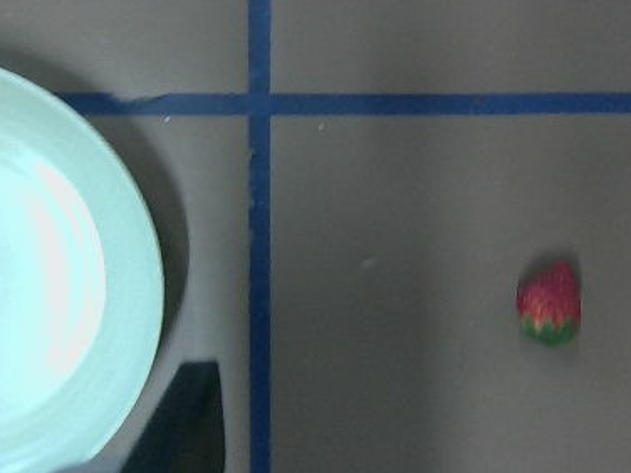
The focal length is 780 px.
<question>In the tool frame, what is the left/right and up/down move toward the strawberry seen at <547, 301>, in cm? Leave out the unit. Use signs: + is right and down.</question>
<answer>5.2, 5.3</answer>
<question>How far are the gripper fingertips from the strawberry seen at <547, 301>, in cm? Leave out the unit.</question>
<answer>20.9</answer>
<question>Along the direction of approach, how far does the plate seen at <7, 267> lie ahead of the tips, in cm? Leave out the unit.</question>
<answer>17.7</answer>
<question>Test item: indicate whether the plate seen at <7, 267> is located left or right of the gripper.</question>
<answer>left</answer>
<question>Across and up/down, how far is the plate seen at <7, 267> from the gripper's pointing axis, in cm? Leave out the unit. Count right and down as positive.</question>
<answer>-18.8, 3.3</answer>
